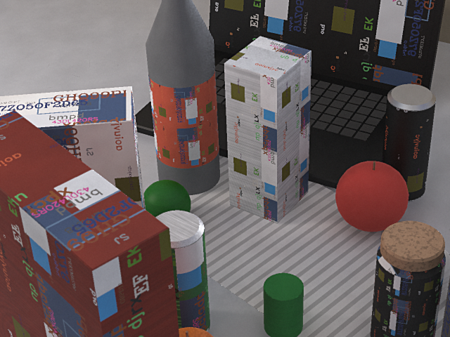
need distance the can at 409,135 to the jar at 408,281
(in inches) No need to be exact.
Answer:
10 inches
depth of the cylinder at 283,305
(in inches) No need to be exact.
Answer:
34 inches
camera-to-ball at 166,197 minus camera-to-jar at 408,281 in inches? No need to be exact.
Answer:
8 inches
Can you estimate how far the ball at 166,197 is from the surface at 301,62 in inches? No need to be exact.
Answer:
8 inches
How far from the camera would you say the surface at 92,16 is in inches? No need to be exact.
Answer:
59 inches
Distance of the can at 409,135 from the lens in inches? No need to be exact.
Answer:
40 inches
